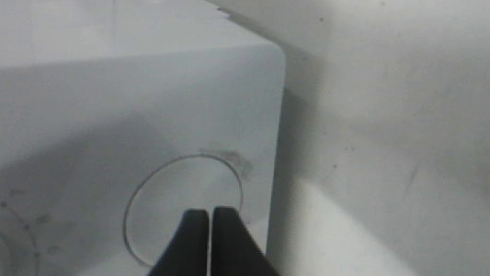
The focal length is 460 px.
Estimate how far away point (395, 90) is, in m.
0.113
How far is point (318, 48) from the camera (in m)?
0.139
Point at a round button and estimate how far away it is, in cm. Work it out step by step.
Pixel: (156, 217)
Endpoints: (123, 238), (231, 166)
Apparent span = sqrt((231 - 123)**2 + (238 - 166)**2) = 130 px
Real span ~ 3.7 cm
Distance = focal length * real span / apparent span = 460 * 3.7 / 130 = 13.1 cm
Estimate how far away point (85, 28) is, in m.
0.135
